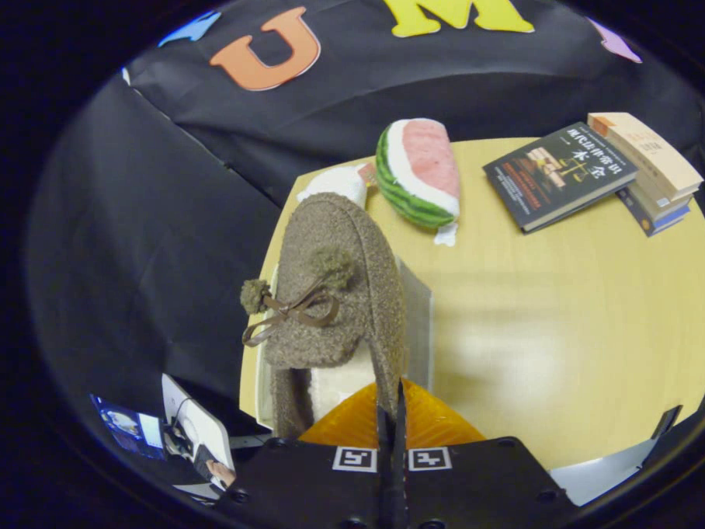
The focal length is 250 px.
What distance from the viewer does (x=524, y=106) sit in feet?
1.314

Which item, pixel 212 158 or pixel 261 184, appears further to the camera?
pixel 261 184

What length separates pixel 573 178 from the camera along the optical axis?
0.885 ft

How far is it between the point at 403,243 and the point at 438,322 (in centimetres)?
18.6

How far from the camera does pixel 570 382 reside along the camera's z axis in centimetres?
21.3

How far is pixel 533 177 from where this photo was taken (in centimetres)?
33.1

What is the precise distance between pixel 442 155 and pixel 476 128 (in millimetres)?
308

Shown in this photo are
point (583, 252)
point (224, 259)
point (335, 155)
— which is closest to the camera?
point (583, 252)

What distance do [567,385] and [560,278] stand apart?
199 mm

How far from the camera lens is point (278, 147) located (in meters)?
0.747

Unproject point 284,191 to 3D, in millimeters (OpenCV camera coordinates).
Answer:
(-288, -339, 963)

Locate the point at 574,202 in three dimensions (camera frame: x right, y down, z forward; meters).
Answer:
(0.349, -0.123, 0.270)

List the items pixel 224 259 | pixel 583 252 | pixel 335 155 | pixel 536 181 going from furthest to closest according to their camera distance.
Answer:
1. pixel 224 259
2. pixel 335 155
3. pixel 536 181
4. pixel 583 252

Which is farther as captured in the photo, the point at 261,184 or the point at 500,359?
the point at 261,184

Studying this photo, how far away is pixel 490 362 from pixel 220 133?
105.5 centimetres

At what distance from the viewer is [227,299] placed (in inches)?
35.47

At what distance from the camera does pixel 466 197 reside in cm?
45.3

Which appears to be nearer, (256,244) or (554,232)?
(554,232)

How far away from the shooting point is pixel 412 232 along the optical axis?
472mm

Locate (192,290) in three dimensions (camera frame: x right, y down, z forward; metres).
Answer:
(-0.604, 0.102, 0.781)

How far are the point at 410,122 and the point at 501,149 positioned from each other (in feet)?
0.782

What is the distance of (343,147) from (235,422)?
134.5 centimetres

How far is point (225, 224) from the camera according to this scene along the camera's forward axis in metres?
0.871
